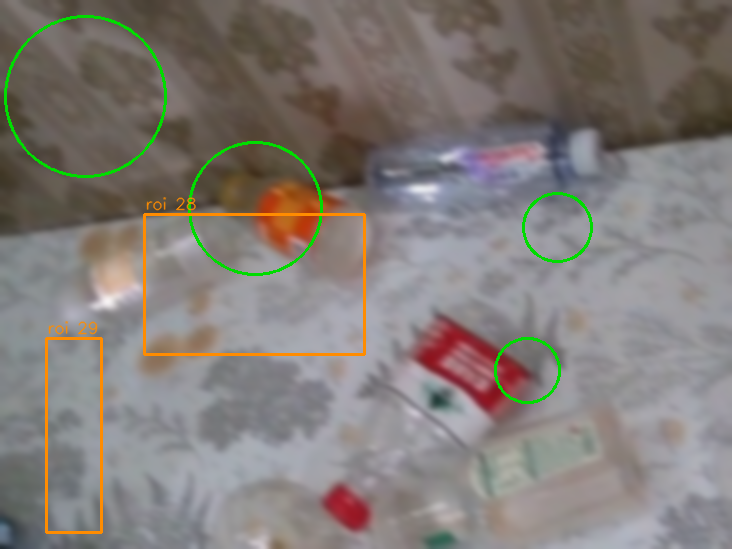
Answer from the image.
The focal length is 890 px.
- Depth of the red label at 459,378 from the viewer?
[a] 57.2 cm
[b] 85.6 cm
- a
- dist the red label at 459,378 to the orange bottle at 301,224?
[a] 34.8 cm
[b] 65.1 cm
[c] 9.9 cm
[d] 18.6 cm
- d
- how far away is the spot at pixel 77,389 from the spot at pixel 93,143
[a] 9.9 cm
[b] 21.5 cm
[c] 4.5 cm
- b
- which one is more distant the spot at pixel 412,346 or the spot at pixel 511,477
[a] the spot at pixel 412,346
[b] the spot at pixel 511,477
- a
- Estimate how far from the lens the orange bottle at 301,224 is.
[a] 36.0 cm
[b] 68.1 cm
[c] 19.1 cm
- b
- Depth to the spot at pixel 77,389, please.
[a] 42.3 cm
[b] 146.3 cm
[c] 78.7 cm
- c
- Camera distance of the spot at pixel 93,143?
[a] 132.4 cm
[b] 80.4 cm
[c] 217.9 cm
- b
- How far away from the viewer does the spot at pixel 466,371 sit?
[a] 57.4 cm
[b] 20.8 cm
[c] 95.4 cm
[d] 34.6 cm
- a
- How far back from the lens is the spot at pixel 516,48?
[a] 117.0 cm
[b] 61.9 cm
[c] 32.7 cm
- b
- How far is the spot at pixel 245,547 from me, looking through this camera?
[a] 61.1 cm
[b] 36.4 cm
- a
